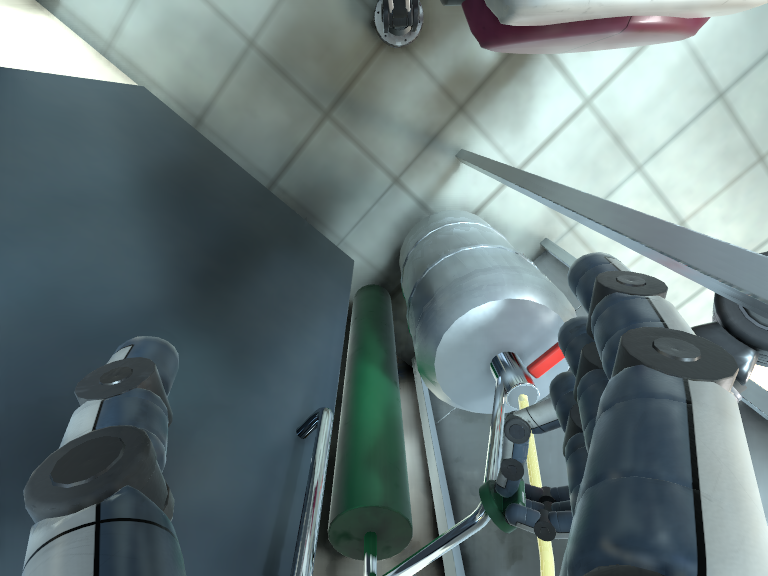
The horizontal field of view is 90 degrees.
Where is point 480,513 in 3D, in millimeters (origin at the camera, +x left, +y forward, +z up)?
(-87, 345, -203)

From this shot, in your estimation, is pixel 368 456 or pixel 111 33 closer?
pixel 368 456

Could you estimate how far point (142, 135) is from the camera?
0.555m

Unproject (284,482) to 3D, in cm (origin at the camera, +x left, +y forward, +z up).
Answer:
(7.8, 30.2, -15.3)

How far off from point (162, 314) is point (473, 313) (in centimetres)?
36.7

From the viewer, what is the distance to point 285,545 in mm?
266

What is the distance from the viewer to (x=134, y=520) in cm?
6.8

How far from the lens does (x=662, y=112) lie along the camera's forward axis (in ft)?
2.760

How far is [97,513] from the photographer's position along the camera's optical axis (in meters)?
0.067

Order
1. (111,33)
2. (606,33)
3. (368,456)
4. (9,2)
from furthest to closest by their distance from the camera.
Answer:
(111,33)
(9,2)
(368,456)
(606,33)

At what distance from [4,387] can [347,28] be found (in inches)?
31.73

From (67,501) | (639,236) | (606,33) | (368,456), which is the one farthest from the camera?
(368,456)

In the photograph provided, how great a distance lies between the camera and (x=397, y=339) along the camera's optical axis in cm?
106.1

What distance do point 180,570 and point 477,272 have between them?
51.6cm

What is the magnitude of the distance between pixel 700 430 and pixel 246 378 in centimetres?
35.2

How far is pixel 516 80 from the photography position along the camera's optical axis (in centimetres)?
80.9

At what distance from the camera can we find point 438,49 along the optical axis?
782 millimetres

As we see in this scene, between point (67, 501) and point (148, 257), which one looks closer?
point (67, 501)

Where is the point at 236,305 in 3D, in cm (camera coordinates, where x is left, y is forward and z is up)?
(16.3, 42.3, -1.9)

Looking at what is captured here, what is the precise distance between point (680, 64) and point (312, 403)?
999 millimetres

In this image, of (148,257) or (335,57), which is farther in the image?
(335,57)

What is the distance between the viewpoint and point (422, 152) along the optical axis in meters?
0.863

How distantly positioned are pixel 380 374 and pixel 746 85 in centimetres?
99.3
